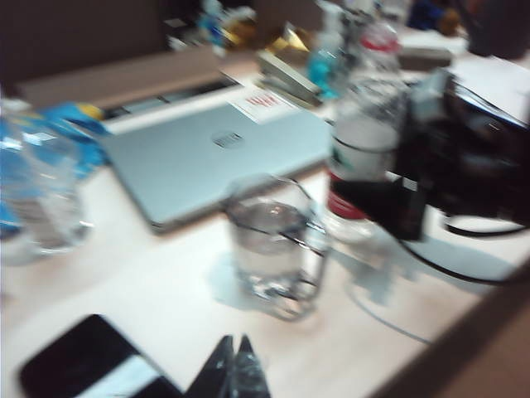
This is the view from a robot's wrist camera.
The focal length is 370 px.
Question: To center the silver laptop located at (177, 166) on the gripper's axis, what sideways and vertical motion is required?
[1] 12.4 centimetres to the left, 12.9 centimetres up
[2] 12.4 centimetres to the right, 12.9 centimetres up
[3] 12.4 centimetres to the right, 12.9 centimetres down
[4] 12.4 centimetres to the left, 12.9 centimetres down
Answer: 4

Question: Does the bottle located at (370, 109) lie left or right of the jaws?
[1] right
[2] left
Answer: 1

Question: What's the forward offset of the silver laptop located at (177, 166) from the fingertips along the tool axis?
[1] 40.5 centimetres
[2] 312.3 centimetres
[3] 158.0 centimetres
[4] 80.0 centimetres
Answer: 1

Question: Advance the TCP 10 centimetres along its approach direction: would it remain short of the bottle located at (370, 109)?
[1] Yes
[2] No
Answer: 1

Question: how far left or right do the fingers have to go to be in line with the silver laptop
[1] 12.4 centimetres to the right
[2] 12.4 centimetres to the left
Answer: 2

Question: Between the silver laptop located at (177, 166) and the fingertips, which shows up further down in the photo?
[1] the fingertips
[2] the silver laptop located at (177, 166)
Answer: 1

